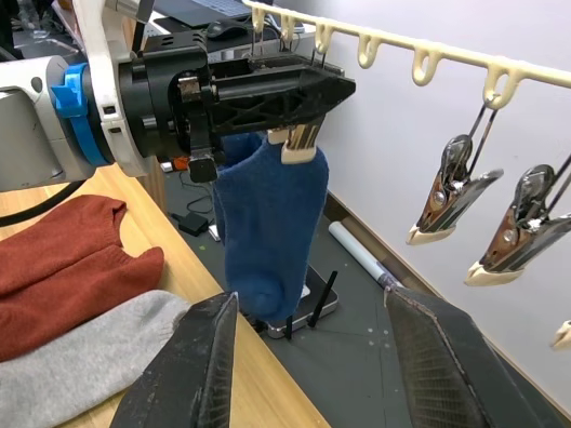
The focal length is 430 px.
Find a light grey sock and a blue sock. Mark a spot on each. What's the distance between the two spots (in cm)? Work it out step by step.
Light grey sock: pixel (30, 393), depth ≈ 32.5 cm
Blue sock: pixel (268, 200), depth ≈ 35.4 cm
Gap in the image plane ≈ 24.0 cm
Depth gap = 35.4 - 32.5 = 2.9 cm
Total distance = √(gap in the image plane² + depth gap²) = √(24.0² + 2.9²) = 24.2 cm
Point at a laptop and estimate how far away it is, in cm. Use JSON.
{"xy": [196, 21], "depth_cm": 110.4}
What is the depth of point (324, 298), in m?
1.080
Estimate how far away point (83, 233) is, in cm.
45.4
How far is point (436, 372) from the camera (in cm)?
7.3
